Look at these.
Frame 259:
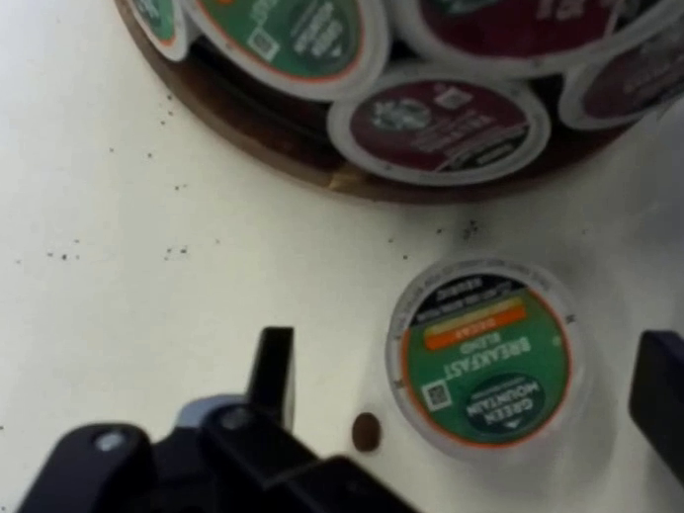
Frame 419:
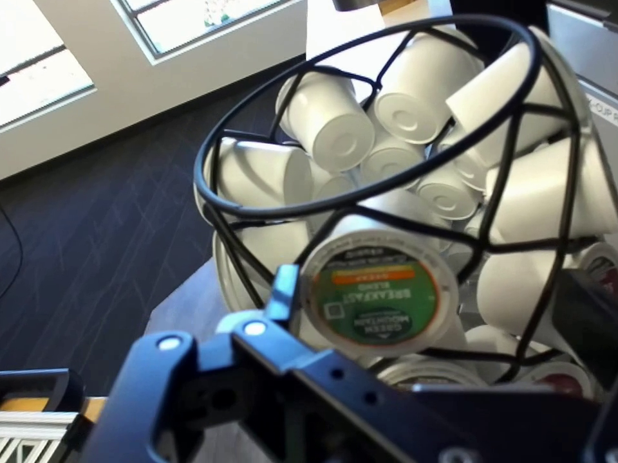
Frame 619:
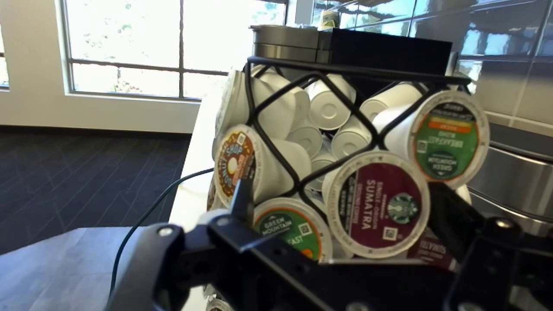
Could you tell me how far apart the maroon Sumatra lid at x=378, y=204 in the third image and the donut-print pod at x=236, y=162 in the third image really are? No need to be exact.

3 in

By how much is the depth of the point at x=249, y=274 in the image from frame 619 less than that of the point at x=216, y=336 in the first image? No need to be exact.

4 in

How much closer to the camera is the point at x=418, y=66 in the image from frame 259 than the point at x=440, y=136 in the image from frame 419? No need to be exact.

4 in

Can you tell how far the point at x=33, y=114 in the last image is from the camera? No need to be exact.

141 in

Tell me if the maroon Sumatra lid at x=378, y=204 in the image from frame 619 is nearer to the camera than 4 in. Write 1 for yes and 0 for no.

0

